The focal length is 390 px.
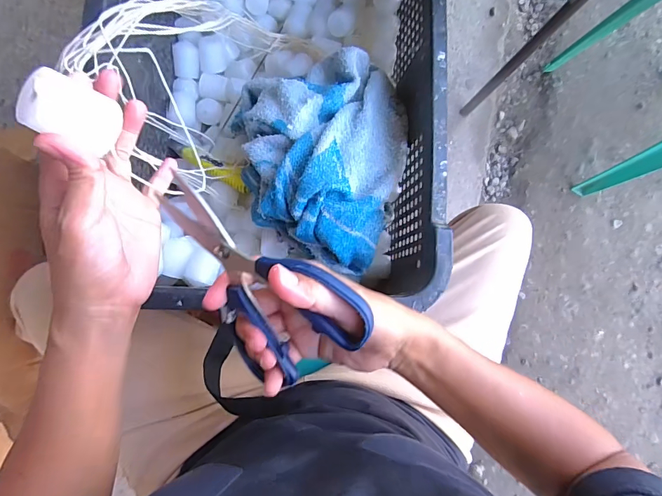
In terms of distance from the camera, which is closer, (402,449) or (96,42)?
(402,449)

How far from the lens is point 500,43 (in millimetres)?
1134

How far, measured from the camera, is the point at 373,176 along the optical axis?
455mm

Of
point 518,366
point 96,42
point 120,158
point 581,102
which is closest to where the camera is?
point 120,158

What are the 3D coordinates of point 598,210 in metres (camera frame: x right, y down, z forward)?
(0.750, -0.106, 1.071)

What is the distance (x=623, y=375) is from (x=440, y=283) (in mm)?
959

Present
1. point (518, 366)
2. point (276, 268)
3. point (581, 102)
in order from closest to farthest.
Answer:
point (276, 268) < point (518, 366) < point (581, 102)

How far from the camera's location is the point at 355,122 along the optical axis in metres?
0.455

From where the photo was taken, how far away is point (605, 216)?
1072 millimetres

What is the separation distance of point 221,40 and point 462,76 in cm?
75.5

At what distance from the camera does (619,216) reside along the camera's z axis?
3.548 ft

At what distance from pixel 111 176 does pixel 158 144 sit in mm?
297

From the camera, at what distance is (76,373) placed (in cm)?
26.2

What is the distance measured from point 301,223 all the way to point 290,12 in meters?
0.381

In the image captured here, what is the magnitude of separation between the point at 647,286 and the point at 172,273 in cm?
124.2

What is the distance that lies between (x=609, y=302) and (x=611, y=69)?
70.4 cm

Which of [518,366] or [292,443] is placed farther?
[518,366]

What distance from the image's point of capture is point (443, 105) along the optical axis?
42.0 centimetres

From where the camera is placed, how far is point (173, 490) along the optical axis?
0.245 meters

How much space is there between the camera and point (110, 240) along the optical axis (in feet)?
0.798

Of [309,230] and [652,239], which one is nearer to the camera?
[309,230]

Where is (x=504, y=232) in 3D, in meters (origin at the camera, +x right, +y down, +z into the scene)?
(0.242, -0.022, 0.536)

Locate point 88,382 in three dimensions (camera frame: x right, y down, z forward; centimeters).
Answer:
(-16.5, 9.2, 26.9)
